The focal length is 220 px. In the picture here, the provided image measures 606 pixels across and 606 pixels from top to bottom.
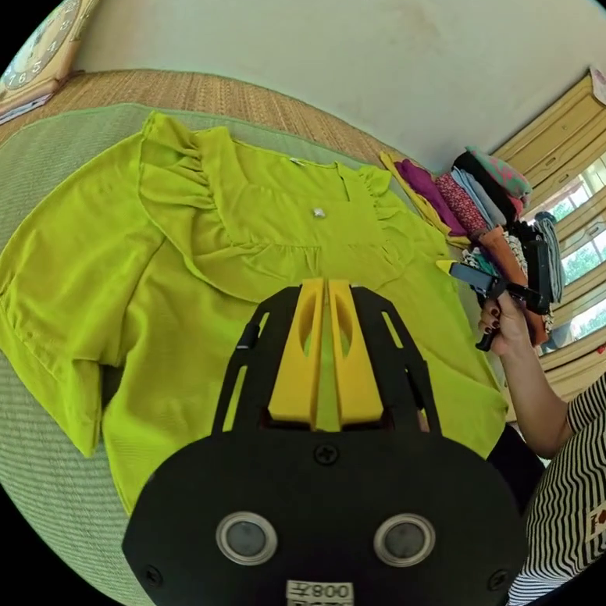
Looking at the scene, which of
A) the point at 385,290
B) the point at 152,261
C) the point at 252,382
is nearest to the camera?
the point at 252,382

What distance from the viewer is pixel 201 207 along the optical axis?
0.213 metres

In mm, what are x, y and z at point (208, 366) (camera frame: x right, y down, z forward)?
(-74, 50, 162)

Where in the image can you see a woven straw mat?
[206, 90]

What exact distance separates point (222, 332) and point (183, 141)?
241 millimetres

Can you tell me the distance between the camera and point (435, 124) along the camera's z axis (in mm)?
661

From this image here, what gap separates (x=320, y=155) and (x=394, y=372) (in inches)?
19.24

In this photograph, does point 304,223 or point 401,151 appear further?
point 401,151

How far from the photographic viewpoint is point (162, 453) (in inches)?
4.55

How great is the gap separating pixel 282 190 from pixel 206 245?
0.158 m

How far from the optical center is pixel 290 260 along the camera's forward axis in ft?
0.846

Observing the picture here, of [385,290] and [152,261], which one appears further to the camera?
[385,290]

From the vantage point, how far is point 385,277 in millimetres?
332

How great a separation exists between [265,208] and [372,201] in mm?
261

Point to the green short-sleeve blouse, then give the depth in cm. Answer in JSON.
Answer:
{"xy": [206, 251], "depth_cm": 20.3}

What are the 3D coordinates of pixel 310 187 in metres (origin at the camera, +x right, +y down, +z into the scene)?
(0.009, -0.194, 0.339)

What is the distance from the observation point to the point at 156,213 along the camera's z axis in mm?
182

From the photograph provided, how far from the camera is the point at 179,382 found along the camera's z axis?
145 mm

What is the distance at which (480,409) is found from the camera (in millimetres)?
297
